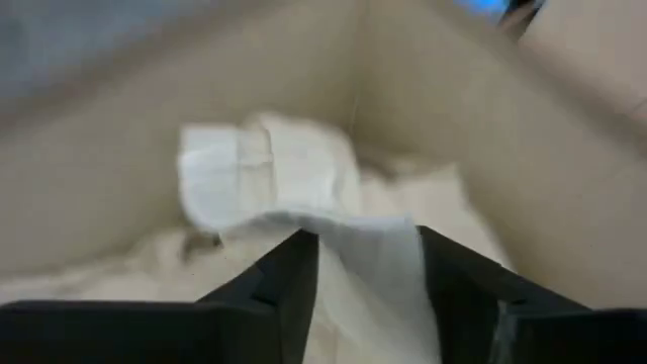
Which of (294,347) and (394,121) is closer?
(294,347)

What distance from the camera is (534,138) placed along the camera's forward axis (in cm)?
14.4

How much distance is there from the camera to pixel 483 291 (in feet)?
0.206

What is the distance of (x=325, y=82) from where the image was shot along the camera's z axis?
0.705 ft

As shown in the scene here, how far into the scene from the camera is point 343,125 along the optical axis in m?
0.280

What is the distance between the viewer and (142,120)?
5.85 inches

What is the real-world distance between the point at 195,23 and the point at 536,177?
16.8cm

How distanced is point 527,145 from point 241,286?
0.143 metres

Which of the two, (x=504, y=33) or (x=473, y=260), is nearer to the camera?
(x=473, y=260)

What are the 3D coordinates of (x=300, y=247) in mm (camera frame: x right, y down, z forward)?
(-7, 16, 86)

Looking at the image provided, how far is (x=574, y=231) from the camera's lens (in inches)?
6.04

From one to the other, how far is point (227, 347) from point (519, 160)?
0.534ft

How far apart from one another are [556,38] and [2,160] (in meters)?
0.450

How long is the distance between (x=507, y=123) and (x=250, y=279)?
0.140 metres

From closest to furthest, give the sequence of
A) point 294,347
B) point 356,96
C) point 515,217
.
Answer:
point 294,347 → point 515,217 → point 356,96

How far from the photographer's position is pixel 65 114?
125 mm

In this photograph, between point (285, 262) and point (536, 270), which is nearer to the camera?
point (285, 262)

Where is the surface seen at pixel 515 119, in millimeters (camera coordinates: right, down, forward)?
(86, -30, 148)

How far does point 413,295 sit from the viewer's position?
0.297ft

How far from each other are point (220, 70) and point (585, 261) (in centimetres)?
19.9

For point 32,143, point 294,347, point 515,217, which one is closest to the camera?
point 294,347

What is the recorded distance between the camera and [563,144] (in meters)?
0.134

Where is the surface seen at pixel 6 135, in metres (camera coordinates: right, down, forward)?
(-0.118, -0.018, 0.119)
